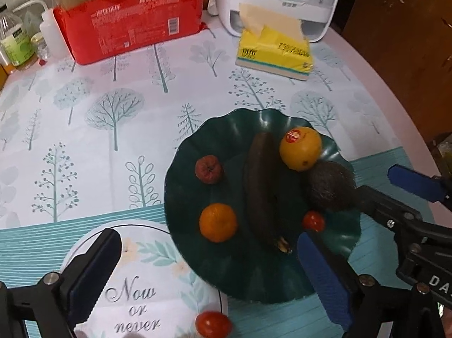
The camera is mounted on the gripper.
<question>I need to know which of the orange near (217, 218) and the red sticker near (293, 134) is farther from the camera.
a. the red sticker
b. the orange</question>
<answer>a</answer>
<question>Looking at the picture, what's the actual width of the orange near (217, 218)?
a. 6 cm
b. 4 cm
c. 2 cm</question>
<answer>b</answer>
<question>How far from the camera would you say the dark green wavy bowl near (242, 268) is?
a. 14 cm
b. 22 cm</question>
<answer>b</answer>
